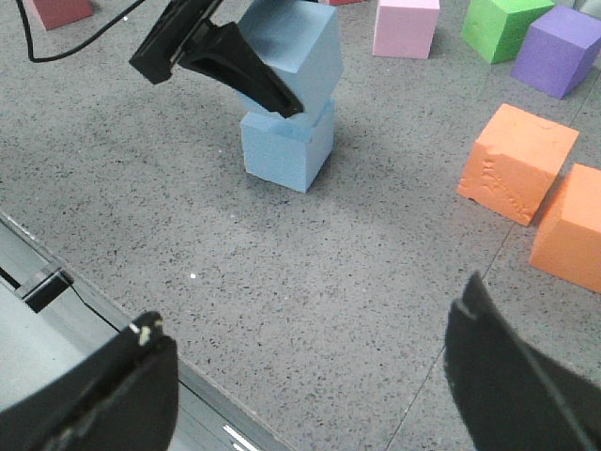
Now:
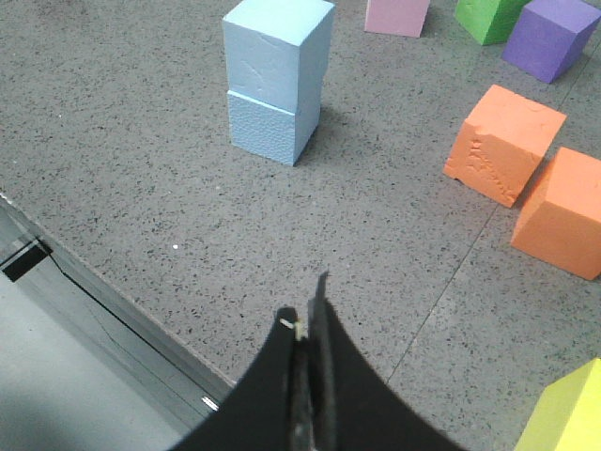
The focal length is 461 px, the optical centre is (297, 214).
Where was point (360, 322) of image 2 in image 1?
[378, 348]
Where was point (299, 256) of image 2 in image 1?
[314, 282]
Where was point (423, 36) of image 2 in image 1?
[431, 57]
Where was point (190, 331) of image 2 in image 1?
[208, 361]
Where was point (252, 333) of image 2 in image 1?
[270, 361]
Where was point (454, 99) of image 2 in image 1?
[464, 118]
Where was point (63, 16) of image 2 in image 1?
[81, 55]
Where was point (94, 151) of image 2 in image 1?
[112, 185]
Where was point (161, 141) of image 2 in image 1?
[177, 172]
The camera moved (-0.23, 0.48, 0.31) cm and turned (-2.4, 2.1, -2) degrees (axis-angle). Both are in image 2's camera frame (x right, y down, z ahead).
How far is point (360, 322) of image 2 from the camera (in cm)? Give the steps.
Match in image 1: (378, 348)
Lens distortion: small
Without the rotation = (378, 348) rotated by (2.4, -2.1, 2) degrees = (356, 329)
Parallax in y = 329 - 322 = 7 px, too small to triangulate
Depth by eye ≈ 31.8 cm
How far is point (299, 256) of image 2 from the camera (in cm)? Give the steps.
Match in image 1: (314, 282)
Lens distortion: small
Without the rotation = (314, 282) rotated by (2.4, -2.1, 2) degrees = (295, 263)
Parallax in y = 263 - 256 = 7 px, too small to triangulate
Depth by eye ≈ 34.7 cm
